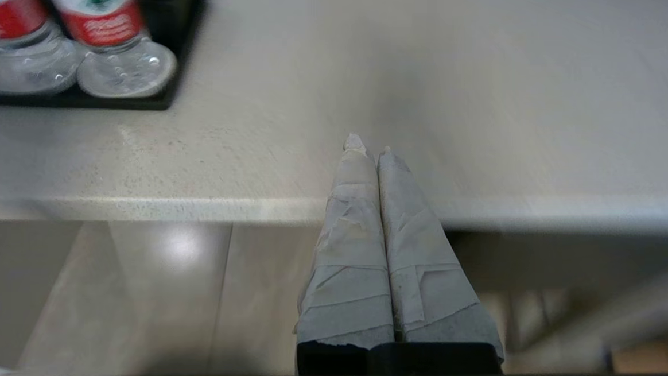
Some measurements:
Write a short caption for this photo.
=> Taped gripper at a pale counter's edge
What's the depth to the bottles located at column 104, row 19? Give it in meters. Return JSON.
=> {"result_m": 0.349}
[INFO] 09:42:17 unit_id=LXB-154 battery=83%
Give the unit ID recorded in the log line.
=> The unit ID is LXB-154.
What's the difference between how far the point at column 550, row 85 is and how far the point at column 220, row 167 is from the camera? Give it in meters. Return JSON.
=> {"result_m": 0.090}
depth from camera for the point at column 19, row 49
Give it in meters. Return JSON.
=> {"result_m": 0.372}
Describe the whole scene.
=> A gripper with two tapered fingers wrapped in whitish tape points toward a pale countertop. Clear plastic bottles with red labels stand on a black tray at the upper left. Below the counter's edge, a shiny tiled floor is visible, and the image is somewhat blurry.
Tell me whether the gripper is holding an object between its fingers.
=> No, it isn't.
